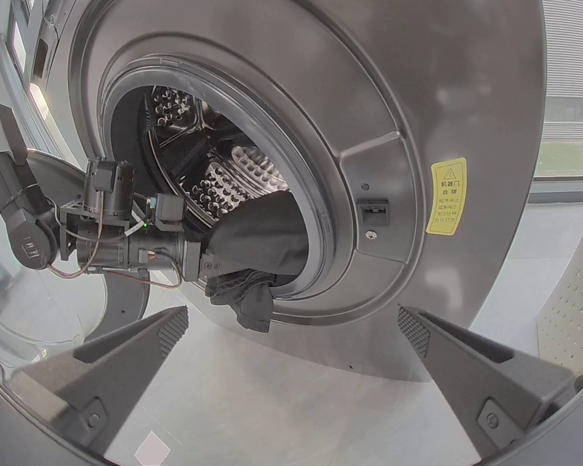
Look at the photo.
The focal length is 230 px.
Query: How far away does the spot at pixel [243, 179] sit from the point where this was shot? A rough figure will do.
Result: 0.59 meters
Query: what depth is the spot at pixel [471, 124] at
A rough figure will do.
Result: 0.08 meters
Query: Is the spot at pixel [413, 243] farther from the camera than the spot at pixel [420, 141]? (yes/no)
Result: Yes
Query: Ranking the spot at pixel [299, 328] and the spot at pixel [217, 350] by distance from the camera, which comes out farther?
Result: The spot at pixel [217, 350]
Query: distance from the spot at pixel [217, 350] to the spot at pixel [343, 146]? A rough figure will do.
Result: 0.68 meters
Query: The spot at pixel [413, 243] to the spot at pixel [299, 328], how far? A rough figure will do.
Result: 0.27 meters
